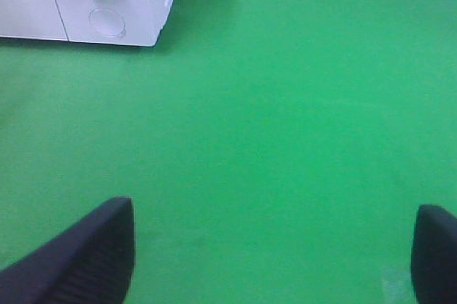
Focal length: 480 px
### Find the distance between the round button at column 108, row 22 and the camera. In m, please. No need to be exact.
Looks like 0.49 metres.

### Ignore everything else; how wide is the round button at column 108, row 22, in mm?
Approximately 33 millimetres.

